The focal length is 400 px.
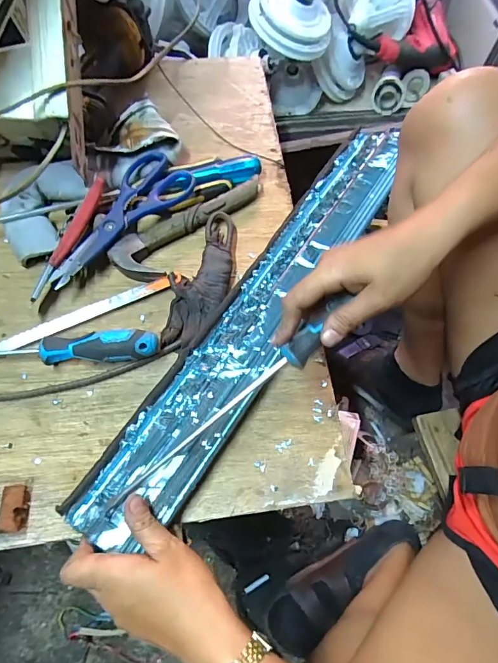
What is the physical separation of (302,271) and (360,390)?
367mm

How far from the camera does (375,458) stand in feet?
2.153

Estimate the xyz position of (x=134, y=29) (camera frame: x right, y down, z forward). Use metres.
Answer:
(-0.151, -0.400, 0.541)

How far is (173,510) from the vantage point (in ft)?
1.086

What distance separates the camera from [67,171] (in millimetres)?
474

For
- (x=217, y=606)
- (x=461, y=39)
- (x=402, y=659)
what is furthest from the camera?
(x=461, y=39)

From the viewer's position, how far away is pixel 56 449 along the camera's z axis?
372 mm

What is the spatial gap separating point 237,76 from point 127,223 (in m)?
0.328

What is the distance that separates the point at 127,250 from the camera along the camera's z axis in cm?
44.4

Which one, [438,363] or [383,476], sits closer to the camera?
[438,363]

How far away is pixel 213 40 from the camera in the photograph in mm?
723

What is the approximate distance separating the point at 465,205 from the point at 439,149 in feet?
0.414

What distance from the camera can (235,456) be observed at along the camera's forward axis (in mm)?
374

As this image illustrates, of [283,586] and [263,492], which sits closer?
[263,492]

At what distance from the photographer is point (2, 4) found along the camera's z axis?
38.0 cm

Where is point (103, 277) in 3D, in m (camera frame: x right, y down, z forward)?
(-0.165, -0.061, 0.455)

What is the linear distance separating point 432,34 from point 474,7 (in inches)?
5.16

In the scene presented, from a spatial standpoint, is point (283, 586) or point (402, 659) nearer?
point (402, 659)

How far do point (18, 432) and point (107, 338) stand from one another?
12.2cm

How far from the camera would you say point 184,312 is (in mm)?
433

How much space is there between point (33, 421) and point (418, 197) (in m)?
0.444

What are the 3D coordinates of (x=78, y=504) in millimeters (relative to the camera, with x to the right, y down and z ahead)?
(-144, 147, 332)

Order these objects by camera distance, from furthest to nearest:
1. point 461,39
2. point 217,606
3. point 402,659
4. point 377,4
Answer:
point 461,39 > point 377,4 > point 402,659 > point 217,606
